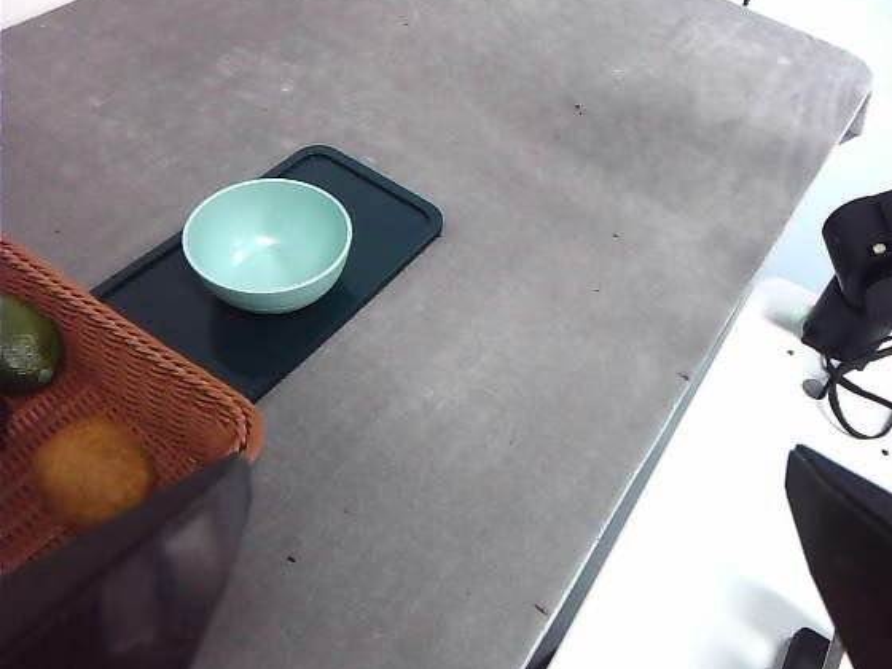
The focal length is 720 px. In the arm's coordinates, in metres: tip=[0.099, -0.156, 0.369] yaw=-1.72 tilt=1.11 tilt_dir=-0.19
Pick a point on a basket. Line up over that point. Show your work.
Basket: at (121, 375)
Going straight down, the gripper lands: below the picture
Offset right in the picture: about -0.242 m
Offset up in the picture: about 0.226 m
Picture right, in the arm's axes = (cos(yaw), sin(yaw)) = (cos(-1.72), sin(-1.72)) = (-0.149, -0.989)
Picture up, in the arm's axes = (-sin(yaw), cos(yaw)) = (0.989, -0.149)
Move = offset right * picture right + offset up * picture up = -0.242 * (-0.149, -0.989) + 0.226 * (0.989, -0.149) = (0.260, 0.206) m
New position = tip + move = (0.099, -0.156) + (0.260, 0.206) = (0.359, 0.050) m
Distance to move = sqrt(0.260^2 + 0.206^2) = 0.332 m
Lined up to begin with (within 0.02 m)? 0.332 >= 0.02, so no
